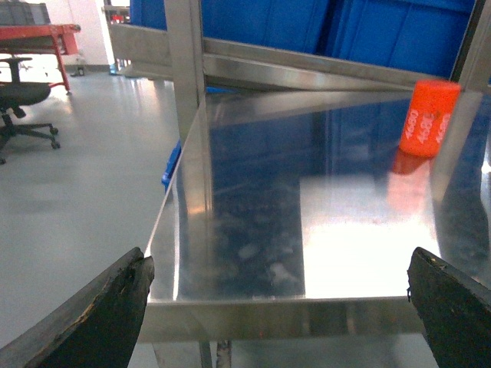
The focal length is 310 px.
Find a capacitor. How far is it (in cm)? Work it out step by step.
Pixel: (427, 119)
Edge pixels: (407, 111), (448, 123)
Size in pixels = √((448 - 407)² + (123 - 111)²) = 43 px
Actual size ≈ 4.8 cm
Distance from the camera = focal length · actual size / size in pixels = 310 · 4.8 / 43 = 34.6 cm
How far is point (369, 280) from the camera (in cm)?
20.7
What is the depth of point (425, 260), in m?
0.091
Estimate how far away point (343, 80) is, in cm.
68.9
